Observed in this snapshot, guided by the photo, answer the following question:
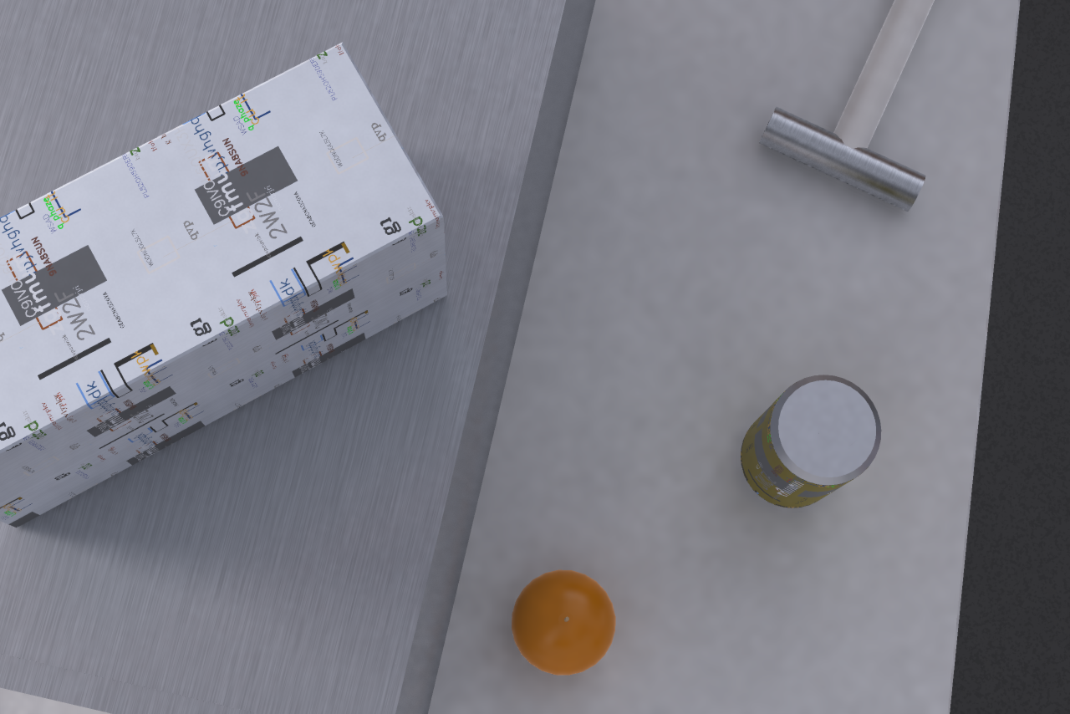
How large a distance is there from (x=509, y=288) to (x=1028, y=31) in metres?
1.309

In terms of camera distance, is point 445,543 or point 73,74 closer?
point 73,74

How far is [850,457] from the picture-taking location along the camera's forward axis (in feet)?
3.340

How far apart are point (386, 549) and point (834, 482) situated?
1.543 ft

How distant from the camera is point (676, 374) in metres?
1.149

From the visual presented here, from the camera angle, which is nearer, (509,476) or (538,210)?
(538,210)

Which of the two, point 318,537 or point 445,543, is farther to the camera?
point 445,543

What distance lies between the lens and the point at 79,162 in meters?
0.630

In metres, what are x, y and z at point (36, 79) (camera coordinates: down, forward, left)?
(-0.102, 0.636, 0.183)

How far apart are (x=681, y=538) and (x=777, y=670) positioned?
0.104m

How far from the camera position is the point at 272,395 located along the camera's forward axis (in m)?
0.615

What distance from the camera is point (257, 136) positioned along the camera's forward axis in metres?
0.529

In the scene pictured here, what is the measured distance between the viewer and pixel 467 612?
111.2cm

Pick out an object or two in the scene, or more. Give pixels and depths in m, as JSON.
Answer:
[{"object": "can", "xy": [811, 441], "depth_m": 1.019}]

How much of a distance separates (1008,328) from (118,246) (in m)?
1.461

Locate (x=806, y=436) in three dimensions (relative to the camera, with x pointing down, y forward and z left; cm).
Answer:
(4.6, 102.0, -15.9)

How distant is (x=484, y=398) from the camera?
772 millimetres

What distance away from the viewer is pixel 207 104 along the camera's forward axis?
63.6cm
